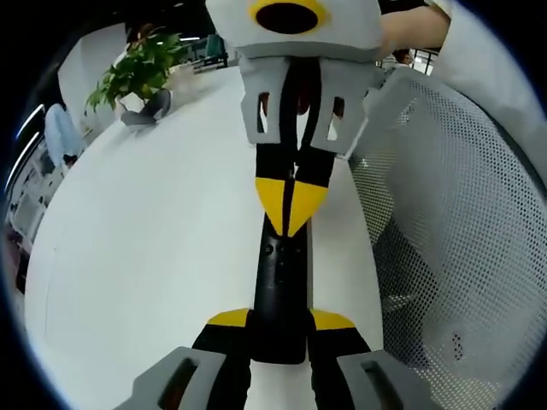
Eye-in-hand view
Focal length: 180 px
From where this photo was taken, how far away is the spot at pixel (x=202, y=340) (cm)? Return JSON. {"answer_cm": 6.5}
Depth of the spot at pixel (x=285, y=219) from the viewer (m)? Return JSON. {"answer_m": 0.143}
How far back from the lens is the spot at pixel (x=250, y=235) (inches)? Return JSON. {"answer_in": 6.6}
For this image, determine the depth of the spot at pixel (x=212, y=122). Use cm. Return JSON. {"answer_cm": 31.2}
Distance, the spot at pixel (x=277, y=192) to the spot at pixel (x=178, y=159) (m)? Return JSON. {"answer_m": 0.216}
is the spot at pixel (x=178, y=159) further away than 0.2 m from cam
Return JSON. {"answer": true}
